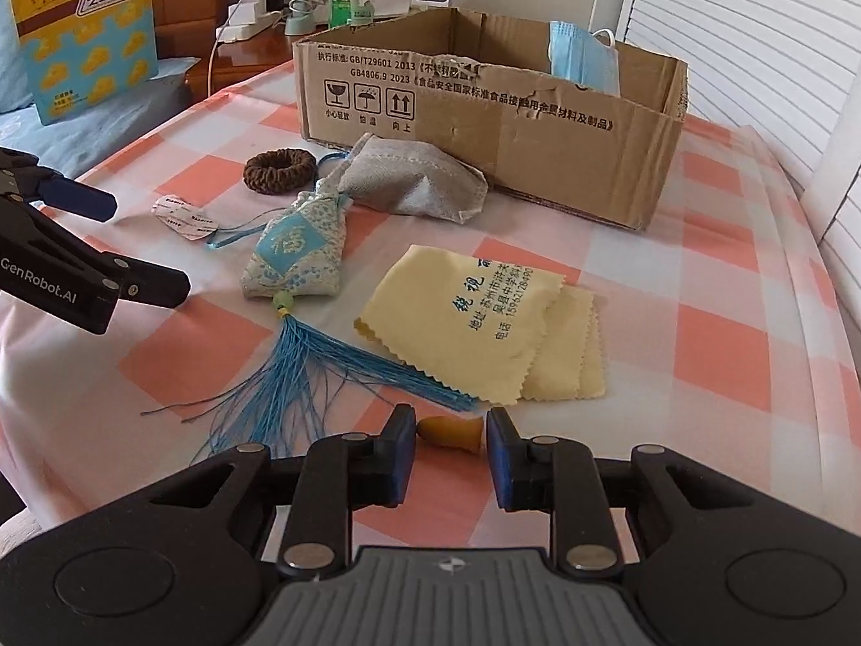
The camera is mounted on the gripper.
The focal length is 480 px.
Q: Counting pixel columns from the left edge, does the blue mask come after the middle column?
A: Yes.
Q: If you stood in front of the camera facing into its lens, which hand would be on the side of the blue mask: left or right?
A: Left.
